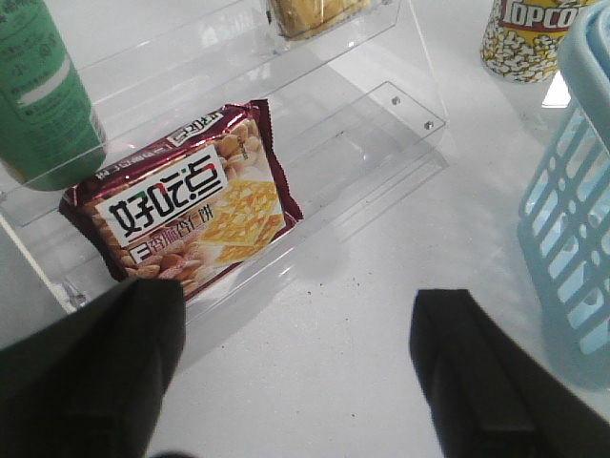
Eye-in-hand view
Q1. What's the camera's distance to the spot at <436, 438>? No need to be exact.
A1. It's about 13 in away.

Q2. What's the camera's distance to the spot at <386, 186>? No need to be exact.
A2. It's about 17 in away.

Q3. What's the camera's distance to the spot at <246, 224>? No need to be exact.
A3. It's about 14 in away.

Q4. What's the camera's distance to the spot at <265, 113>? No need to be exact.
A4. It's about 13 in away.

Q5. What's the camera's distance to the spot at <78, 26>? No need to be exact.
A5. It's about 23 in away.

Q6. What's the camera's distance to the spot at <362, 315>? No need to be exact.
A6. It's about 14 in away.

